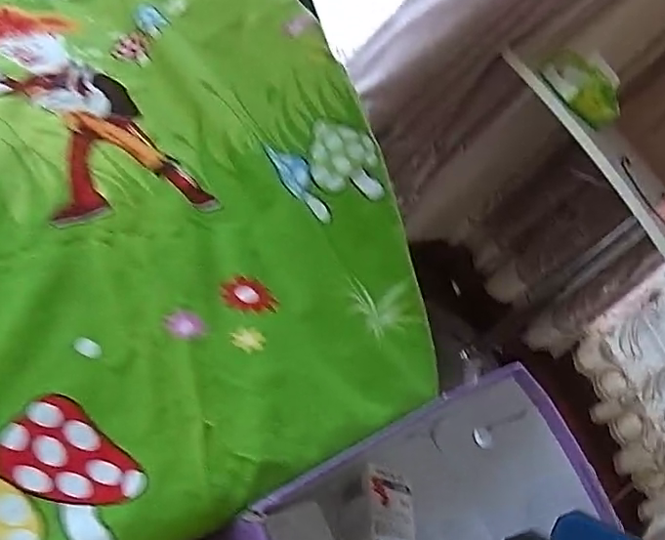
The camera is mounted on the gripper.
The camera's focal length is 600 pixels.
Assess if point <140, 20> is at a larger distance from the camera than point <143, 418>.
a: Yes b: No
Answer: a
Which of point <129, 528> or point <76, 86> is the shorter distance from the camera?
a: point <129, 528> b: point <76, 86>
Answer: a
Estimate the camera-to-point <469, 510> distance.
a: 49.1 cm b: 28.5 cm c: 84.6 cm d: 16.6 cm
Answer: a
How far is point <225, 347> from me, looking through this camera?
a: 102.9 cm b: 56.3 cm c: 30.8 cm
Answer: c
